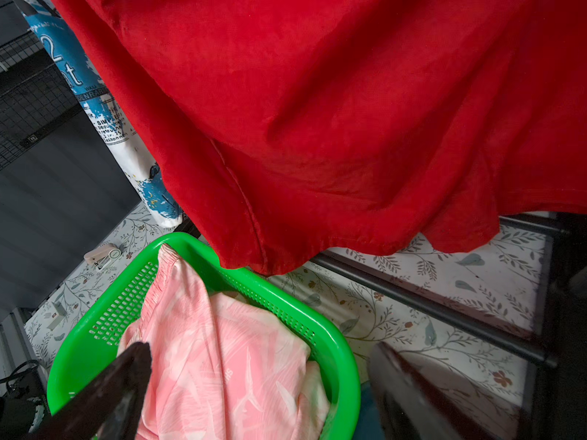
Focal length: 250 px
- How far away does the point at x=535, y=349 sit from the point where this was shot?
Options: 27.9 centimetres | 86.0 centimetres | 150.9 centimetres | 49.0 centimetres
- 27.9 centimetres
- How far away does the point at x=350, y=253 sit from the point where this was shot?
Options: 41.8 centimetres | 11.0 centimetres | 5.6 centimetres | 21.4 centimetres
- 41.8 centimetres
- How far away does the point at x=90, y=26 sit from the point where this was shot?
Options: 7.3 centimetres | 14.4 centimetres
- 14.4 centimetres
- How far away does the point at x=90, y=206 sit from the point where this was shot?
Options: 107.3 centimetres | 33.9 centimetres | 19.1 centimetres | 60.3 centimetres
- 60.3 centimetres
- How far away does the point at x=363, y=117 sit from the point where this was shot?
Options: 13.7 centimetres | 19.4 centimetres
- 19.4 centimetres
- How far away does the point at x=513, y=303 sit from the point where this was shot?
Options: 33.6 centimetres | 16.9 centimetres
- 33.6 centimetres
